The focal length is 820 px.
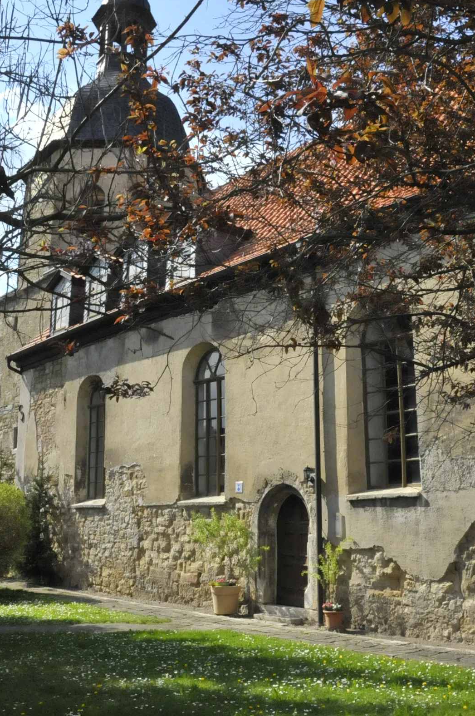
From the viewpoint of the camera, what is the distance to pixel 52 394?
62.4ft

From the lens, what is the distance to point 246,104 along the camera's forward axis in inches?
224

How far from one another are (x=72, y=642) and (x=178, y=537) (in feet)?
16.5

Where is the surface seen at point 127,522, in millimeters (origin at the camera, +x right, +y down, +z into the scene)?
(-2155, 3209, 15932)

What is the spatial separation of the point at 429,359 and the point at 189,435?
766cm

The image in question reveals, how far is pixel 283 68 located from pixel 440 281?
1.97 metres

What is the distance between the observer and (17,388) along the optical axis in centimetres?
2265

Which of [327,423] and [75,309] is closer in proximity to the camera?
[327,423]

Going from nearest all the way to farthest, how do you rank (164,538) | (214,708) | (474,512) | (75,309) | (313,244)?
1. (313,244)
2. (214,708)
3. (474,512)
4. (164,538)
5. (75,309)

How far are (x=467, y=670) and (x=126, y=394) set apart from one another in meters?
4.18

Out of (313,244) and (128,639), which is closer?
(313,244)

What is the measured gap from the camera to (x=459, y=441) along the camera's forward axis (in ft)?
32.6

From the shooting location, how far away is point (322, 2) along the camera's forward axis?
3.33 m

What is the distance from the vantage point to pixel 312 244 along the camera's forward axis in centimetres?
500

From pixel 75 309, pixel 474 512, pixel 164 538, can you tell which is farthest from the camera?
pixel 75 309

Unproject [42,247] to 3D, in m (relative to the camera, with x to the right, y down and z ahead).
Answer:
(-1.62, -0.92, 6.78)

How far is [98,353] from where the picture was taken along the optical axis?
56.5 feet

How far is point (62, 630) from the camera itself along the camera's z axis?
10772mm

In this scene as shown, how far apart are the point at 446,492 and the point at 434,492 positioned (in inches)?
6.9

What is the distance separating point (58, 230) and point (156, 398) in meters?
8.61

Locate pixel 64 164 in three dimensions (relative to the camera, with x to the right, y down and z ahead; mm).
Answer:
(-1481, -1651, 6971)

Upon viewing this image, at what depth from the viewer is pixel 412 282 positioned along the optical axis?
875 cm

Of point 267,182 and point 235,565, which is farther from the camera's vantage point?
point 235,565
